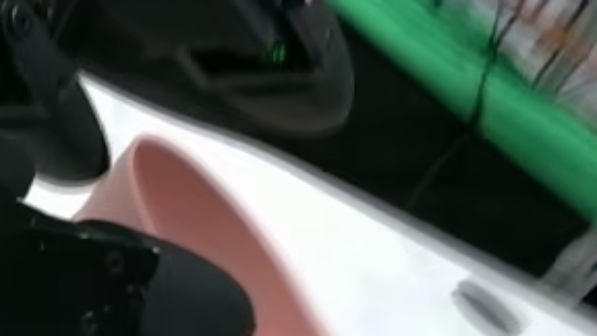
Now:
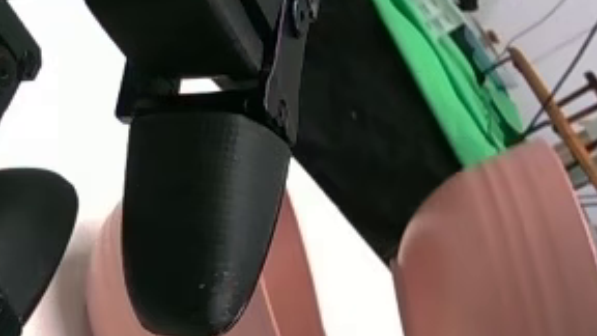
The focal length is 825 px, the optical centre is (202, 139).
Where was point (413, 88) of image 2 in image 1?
[368, 38]
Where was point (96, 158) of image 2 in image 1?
hidden
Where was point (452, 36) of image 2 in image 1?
out of view
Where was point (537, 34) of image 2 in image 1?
out of view
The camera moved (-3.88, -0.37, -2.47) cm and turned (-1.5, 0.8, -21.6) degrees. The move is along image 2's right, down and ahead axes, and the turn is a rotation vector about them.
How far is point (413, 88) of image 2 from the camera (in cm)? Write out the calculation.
In image 1: (368, 38)
Lens distortion: small
Without the rotation = (368, 38) rotated by (1.5, -0.8, 21.6) degrees = (386, 83)
Disparity in x = 386 − 413 = -27 px
Pixels from centre = 386 − 202 = 184 px
Depth = (focal length × move right − pixels from centre × move ahead) ÷ disparity = (825 × (-3.88) − 184 × (-2.47)) ÷ (-27) = (-3201 − (-454.48)) ÷ (-27) = -2746.52 ÷ (-27) = 101.7 cm
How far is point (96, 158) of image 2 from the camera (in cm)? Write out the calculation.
In image 1: hidden, so can't triangulate
Depth by eye ≈ 39.8 cm
